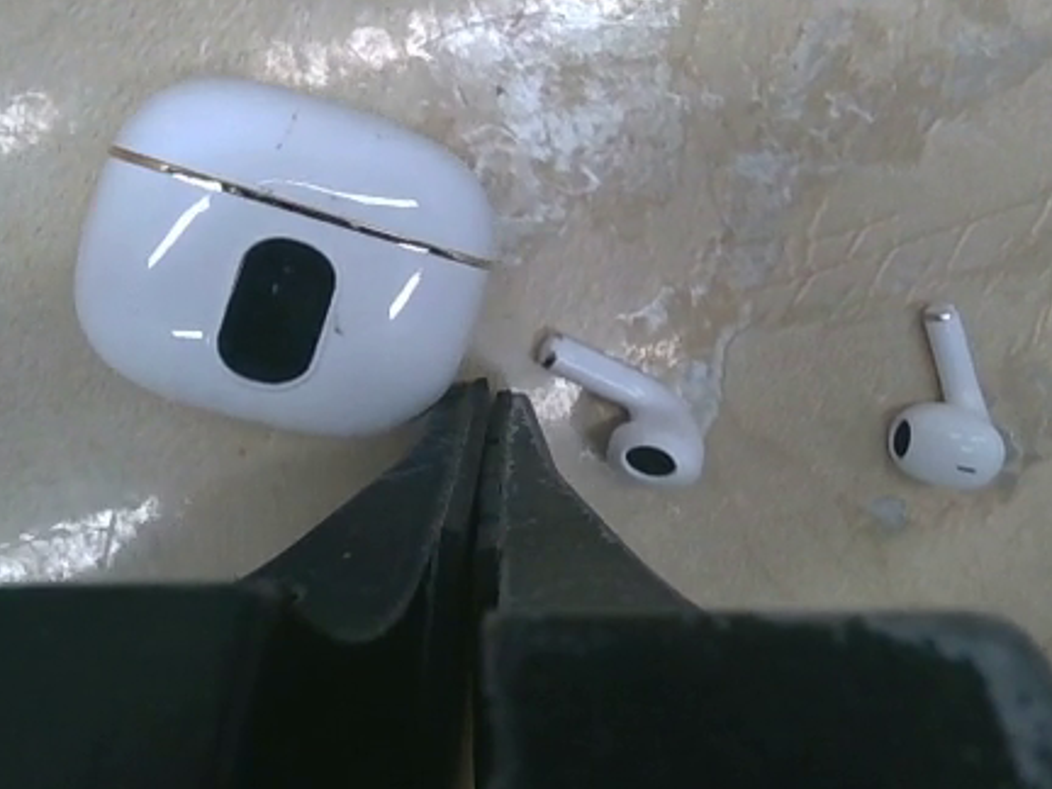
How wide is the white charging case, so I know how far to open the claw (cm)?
5.3

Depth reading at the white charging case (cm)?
12.2

